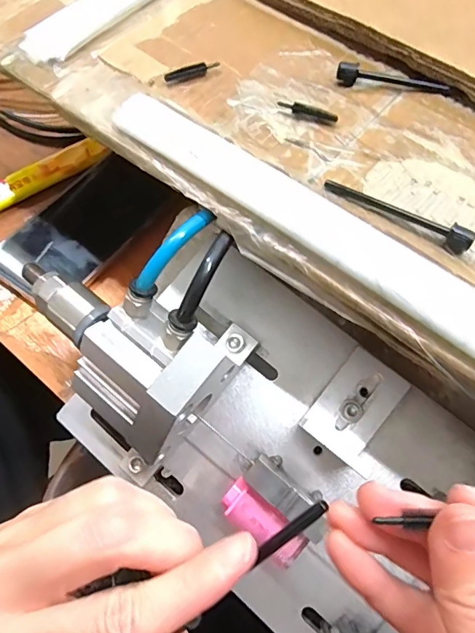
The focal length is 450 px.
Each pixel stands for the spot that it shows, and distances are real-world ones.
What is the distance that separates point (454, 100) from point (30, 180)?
1.069 feet

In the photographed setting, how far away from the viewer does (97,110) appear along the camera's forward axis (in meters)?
0.25

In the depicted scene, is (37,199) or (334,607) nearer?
(334,607)

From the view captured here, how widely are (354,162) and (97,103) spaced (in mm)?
145

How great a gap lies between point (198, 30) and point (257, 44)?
0.130 ft

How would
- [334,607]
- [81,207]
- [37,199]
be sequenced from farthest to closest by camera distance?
1. [81,207]
2. [37,199]
3. [334,607]

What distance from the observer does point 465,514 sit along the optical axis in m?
0.12

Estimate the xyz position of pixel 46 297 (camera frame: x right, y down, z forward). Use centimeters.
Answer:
(-10.9, -1.1, 25.8)

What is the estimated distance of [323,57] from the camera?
27.8cm

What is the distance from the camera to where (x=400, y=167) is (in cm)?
23.9

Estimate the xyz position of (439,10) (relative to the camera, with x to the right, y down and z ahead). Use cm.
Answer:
(12.0, -18.1, 26.8)

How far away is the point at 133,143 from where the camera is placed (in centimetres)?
24.0

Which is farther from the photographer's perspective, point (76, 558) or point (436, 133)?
point (436, 133)

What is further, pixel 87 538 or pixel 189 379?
pixel 189 379

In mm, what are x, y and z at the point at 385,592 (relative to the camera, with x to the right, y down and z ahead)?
(46, 87, 142)

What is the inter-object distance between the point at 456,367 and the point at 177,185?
157mm

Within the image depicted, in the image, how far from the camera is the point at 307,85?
0.872 ft

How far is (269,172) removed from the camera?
22.1 cm

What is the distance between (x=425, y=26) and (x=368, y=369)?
20.4cm

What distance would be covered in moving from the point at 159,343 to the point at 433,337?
0.429 ft

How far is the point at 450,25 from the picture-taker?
264 millimetres

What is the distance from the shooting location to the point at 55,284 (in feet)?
0.86

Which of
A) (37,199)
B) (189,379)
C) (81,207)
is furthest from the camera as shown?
(81,207)
